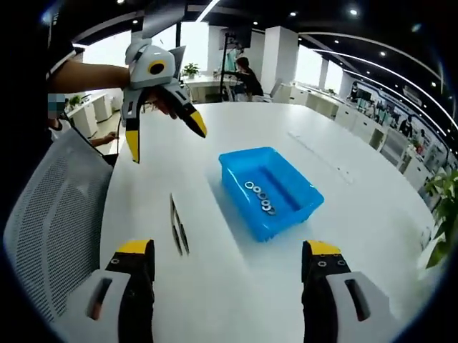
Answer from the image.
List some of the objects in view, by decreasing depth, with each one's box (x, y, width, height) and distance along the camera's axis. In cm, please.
1. white cabinet: [289, 87, 21, 19]; 278.7 cm
2. green potted plant: [182, 63, 17, 16]; 253.4 cm
3. white cabinet: [334, 105, 22, 26]; 178.3 cm
4. clear plastic ruler: [288, 131, 66, 53]; 36.2 cm
5. blue plastic tray: [219, 147, 105, 95]; 26.5 cm
6. metal tweezers: [170, 194, 20, 62]; 22.8 cm

